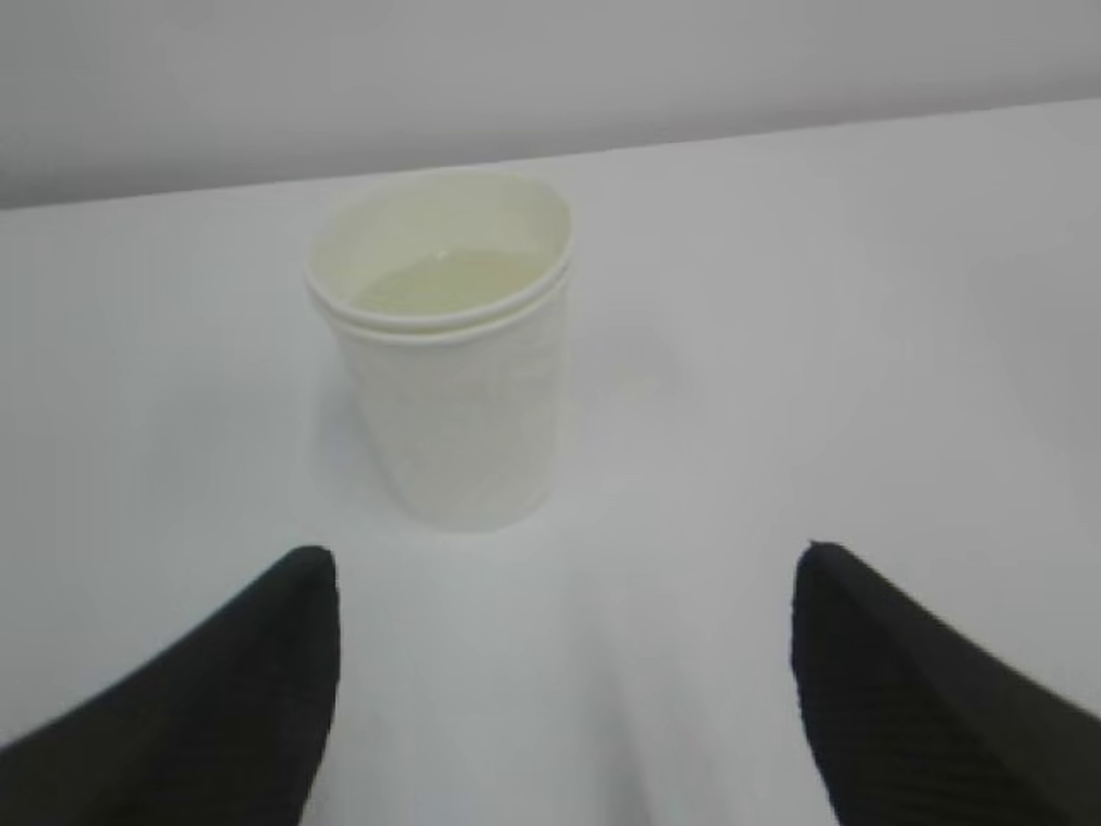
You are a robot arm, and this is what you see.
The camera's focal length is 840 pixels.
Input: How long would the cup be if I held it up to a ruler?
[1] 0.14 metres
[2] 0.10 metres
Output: [2]
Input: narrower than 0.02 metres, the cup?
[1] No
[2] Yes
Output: [1]
